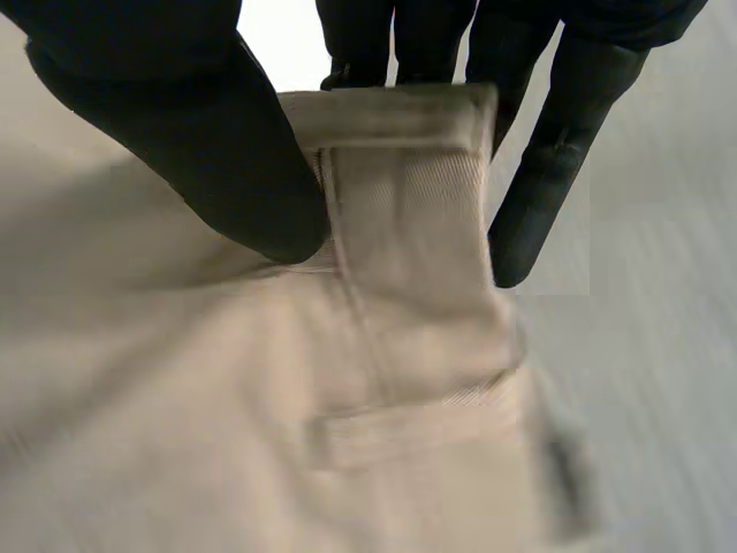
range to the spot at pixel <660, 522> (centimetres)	51.8
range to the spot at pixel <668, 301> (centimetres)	53.7
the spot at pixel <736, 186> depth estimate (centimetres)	52.3
